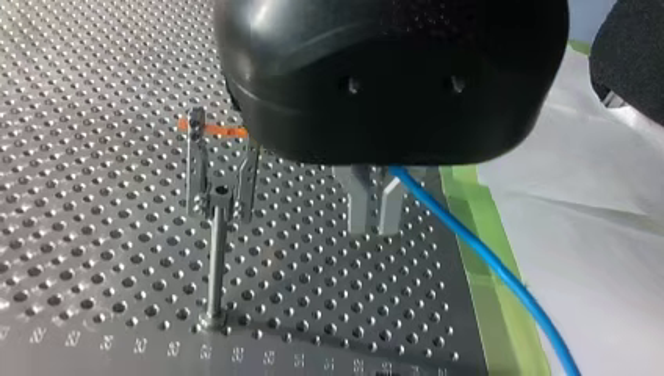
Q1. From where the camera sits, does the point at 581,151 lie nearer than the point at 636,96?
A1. Yes

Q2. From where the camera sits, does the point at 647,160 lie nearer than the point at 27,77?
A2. No

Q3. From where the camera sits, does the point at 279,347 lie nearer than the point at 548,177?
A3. Yes

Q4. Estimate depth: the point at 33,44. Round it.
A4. 49 centimeters

